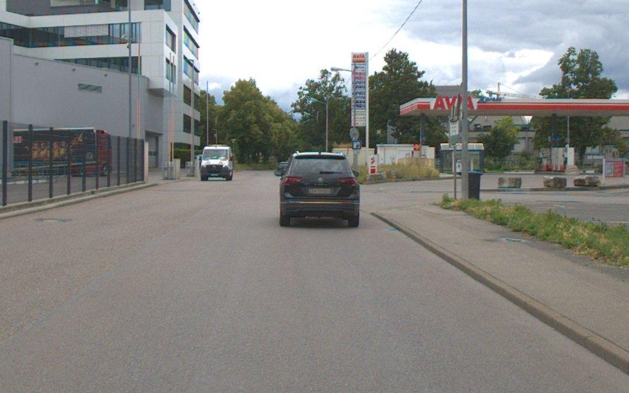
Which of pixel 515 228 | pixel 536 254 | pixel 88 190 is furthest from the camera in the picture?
pixel 88 190

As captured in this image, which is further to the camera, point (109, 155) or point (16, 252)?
point (109, 155)

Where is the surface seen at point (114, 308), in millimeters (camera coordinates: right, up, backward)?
(-2033, -1083, -9739)

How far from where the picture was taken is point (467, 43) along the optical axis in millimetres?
27195

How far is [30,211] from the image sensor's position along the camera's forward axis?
82.9 ft

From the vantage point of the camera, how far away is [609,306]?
31.4ft

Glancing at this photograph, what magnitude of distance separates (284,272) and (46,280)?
3.13 meters

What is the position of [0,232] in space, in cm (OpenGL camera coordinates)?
(-622, -68, -1886)

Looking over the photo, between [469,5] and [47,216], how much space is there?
1295 centimetres

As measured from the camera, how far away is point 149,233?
19.0 m

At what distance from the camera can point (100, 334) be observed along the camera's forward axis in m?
8.44

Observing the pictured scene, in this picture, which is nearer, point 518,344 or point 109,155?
point 518,344

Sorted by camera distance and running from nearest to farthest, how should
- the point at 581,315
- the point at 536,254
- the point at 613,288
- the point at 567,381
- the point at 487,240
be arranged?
the point at 567,381
the point at 581,315
the point at 613,288
the point at 536,254
the point at 487,240

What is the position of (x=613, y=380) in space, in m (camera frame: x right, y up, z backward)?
(2.13, -1.25, -6.88)

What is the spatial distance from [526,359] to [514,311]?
251 centimetres

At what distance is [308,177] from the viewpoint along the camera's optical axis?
2054cm

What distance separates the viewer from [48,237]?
18.3 metres

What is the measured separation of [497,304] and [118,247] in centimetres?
789

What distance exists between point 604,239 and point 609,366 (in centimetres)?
858

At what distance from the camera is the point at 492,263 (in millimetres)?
13592

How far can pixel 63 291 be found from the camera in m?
11.0

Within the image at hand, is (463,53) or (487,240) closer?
(487,240)

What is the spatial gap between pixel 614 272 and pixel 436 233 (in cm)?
647
